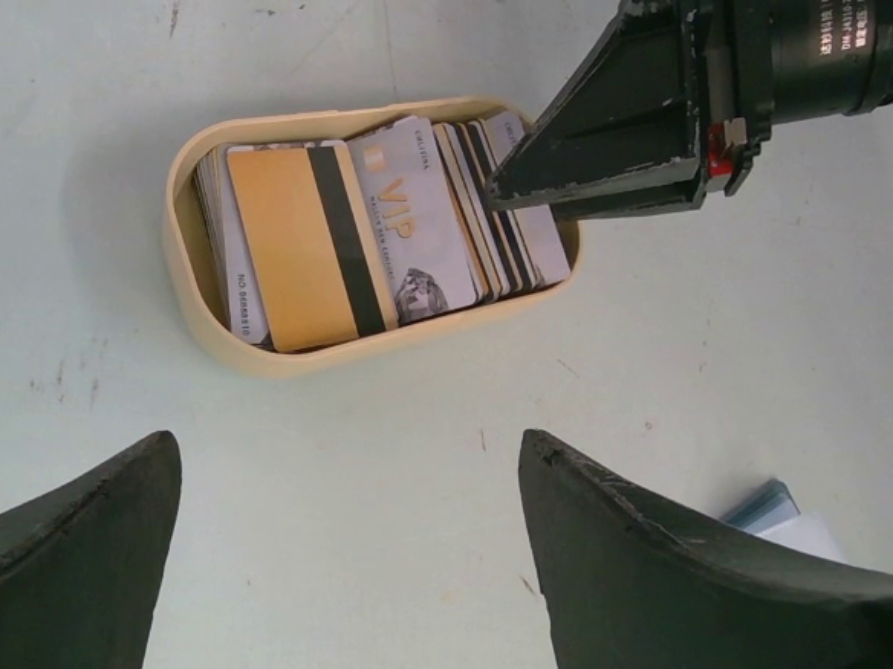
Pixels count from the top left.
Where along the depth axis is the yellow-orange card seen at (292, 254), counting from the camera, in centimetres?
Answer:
26.5 centimetres or so.
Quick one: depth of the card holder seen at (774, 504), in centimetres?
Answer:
About 36.2 centimetres from the camera.
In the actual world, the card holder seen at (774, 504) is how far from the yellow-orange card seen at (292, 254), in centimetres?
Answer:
About 30.1 centimetres, straight-line.
